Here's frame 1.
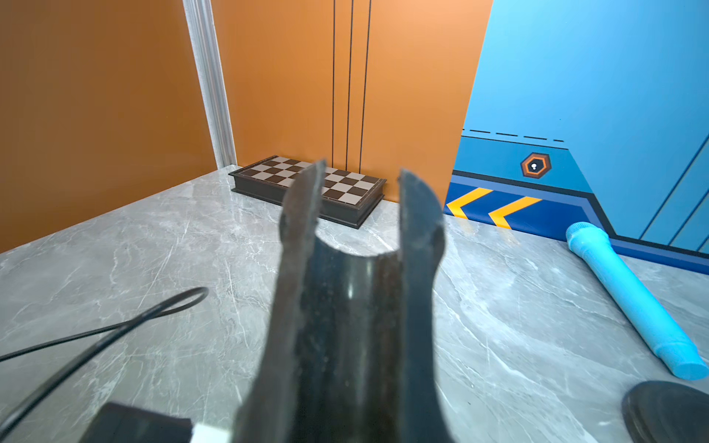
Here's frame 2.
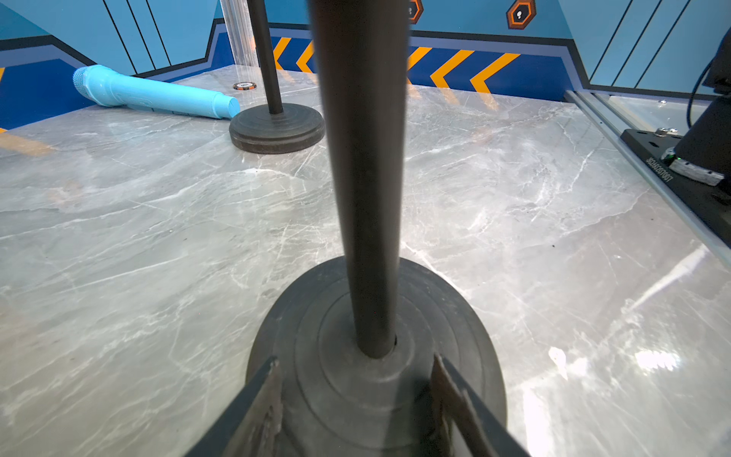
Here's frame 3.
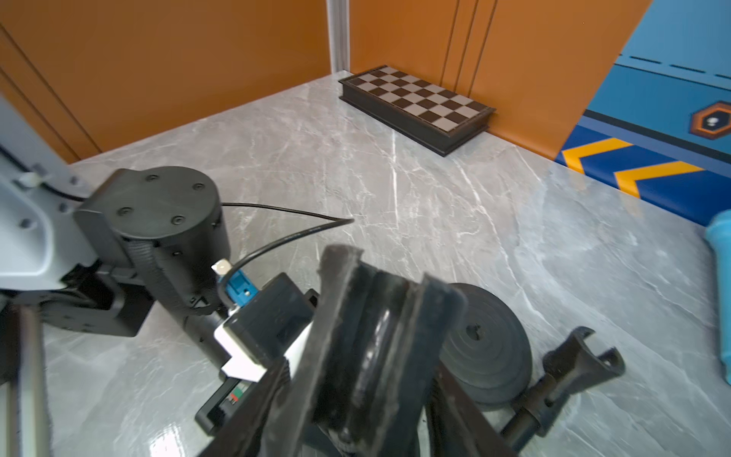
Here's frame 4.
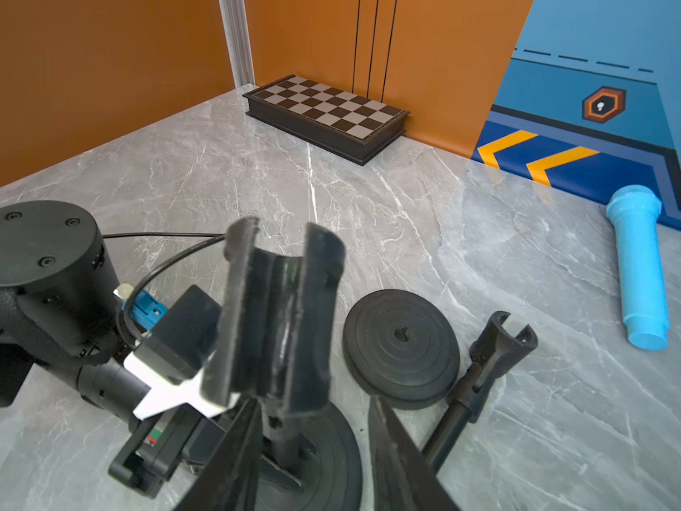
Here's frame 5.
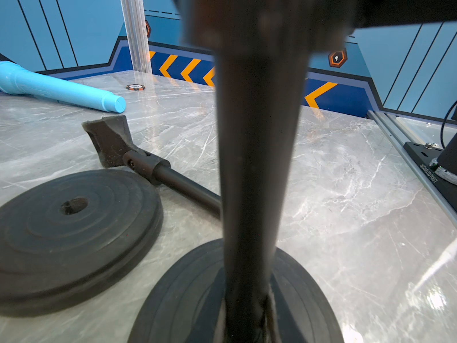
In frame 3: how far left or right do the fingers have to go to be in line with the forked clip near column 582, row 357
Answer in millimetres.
Maybe 181 mm right.
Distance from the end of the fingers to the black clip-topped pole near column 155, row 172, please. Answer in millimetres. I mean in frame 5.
I'd put it at 131 mm.
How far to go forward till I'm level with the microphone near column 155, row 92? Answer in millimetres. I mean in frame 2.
It's 319 mm.
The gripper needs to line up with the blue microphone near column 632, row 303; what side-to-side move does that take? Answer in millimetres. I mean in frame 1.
About 340 mm right.
